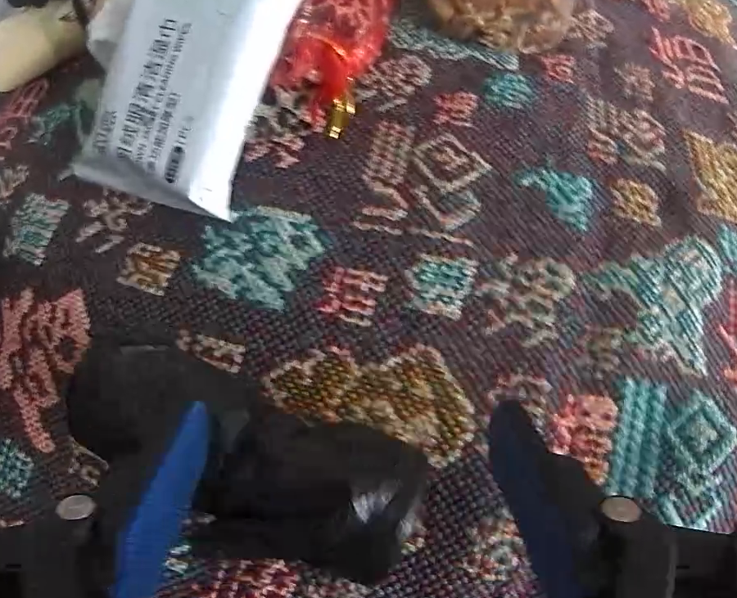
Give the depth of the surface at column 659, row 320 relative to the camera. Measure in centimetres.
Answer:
16.9 cm
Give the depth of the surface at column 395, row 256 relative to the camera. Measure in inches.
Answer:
7.3 in
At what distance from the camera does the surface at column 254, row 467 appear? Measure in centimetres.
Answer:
12.2 cm
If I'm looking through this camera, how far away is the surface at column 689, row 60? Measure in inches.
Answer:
8.7 in
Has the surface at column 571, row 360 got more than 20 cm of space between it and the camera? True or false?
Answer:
false
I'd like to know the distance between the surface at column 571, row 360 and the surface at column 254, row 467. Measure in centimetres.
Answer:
11.2 cm
